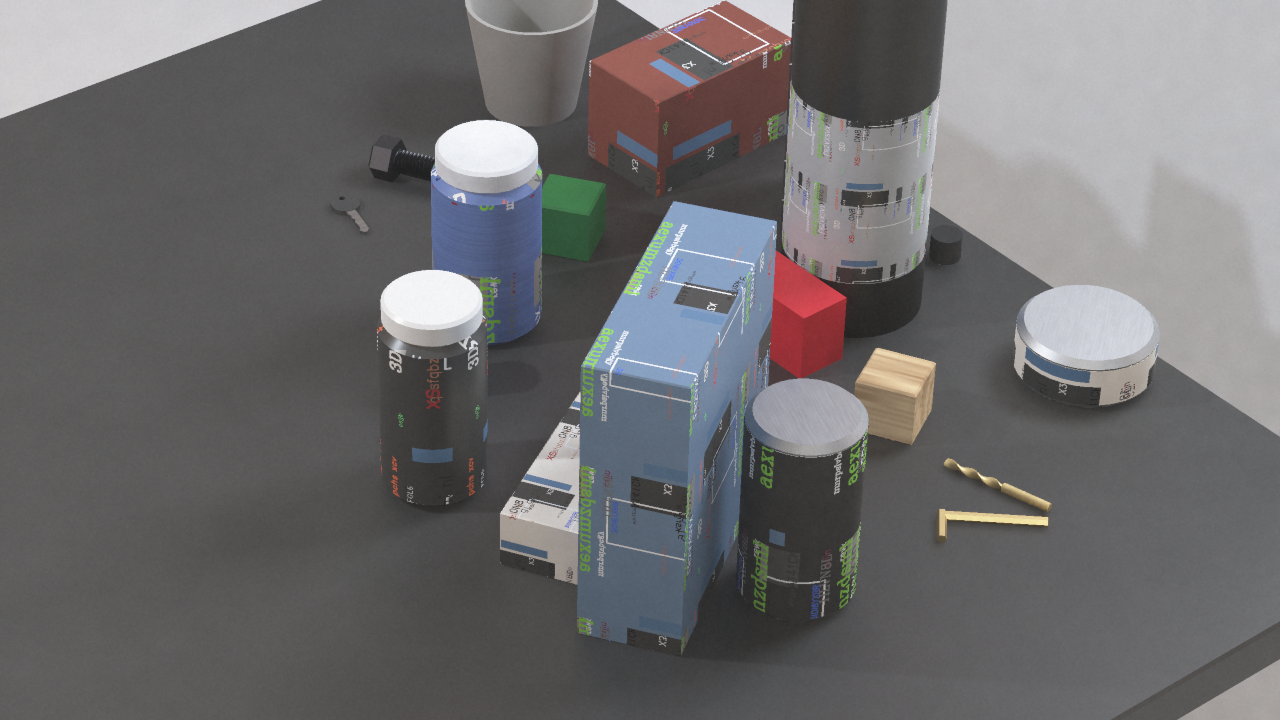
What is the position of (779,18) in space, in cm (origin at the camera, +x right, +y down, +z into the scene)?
(15.1, -36.9, 371.8)

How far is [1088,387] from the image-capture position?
79.70 inches

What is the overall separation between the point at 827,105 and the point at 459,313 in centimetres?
26.8

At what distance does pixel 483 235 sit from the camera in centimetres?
202.0

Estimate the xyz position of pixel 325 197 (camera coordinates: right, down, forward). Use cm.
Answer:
(-20.1, -10.4, 220.0)

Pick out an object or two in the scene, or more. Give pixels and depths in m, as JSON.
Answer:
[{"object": "box", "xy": [688, 97], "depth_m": 2.182}, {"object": "jar", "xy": [433, 388], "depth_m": 1.892}]

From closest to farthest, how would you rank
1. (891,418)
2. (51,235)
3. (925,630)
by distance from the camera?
(925,630)
(891,418)
(51,235)

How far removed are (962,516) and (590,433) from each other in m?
0.270

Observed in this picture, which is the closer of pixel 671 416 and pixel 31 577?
pixel 671 416

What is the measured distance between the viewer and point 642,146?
2196mm

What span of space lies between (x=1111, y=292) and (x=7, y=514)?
666 mm

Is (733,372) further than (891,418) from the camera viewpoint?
No

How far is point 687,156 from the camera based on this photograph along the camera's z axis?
2.209 m

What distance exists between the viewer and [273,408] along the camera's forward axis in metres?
2.020

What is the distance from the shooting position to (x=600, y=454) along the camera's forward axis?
70.36 inches

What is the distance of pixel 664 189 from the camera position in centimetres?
220.8

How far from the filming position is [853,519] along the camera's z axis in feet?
6.062

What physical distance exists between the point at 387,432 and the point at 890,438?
0.978ft
